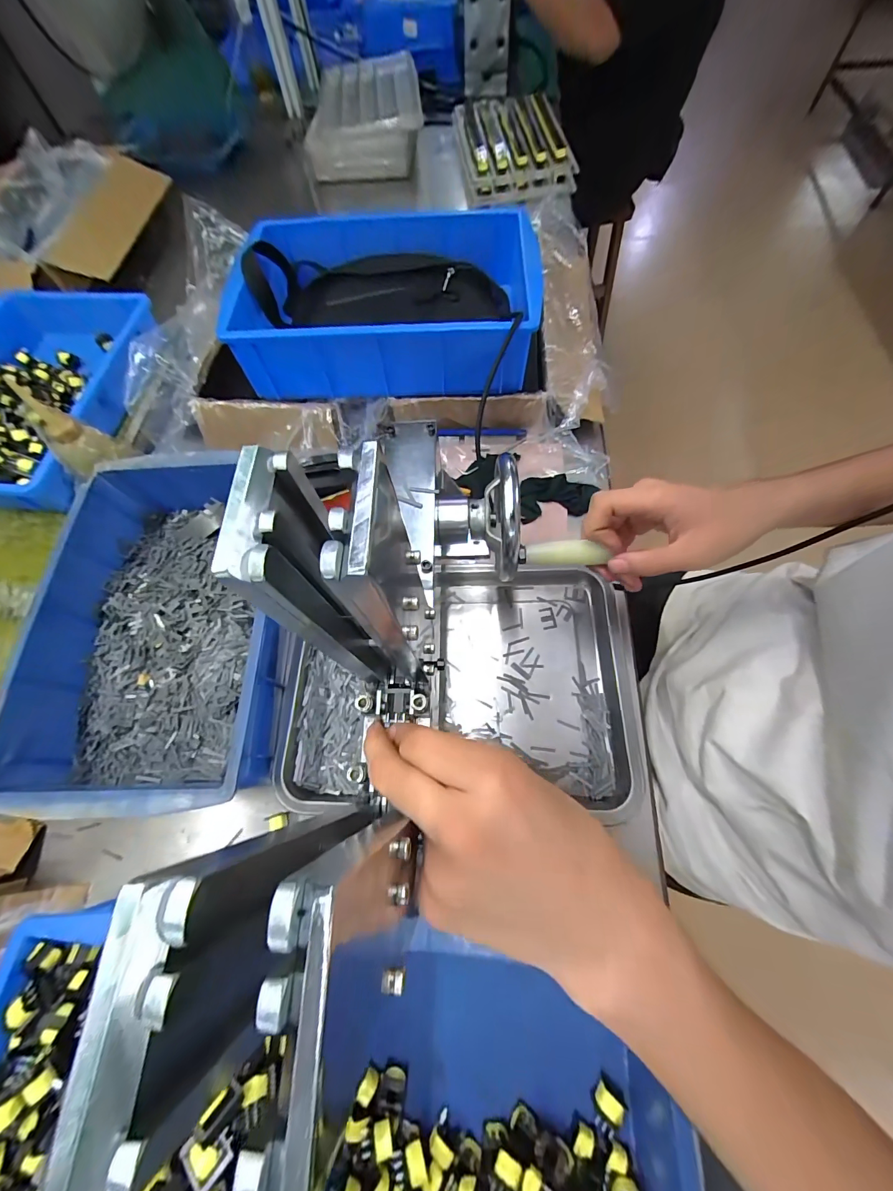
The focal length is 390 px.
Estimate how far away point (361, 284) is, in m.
0.47
